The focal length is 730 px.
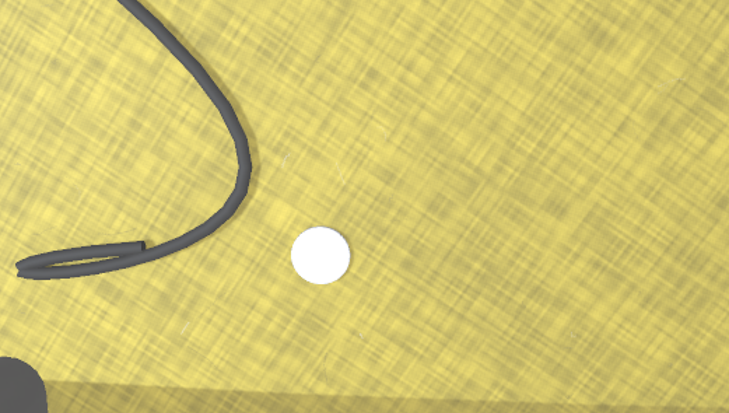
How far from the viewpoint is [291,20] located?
293 mm

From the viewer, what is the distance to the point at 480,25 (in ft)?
0.950

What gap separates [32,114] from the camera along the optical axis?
1.006 ft

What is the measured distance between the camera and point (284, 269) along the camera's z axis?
31.5 cm

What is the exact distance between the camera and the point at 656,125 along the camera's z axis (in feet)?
0.965

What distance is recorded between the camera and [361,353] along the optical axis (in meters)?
0.321

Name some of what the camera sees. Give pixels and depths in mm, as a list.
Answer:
- coin (321, 255): 311 mm

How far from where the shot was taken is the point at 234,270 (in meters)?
0.316
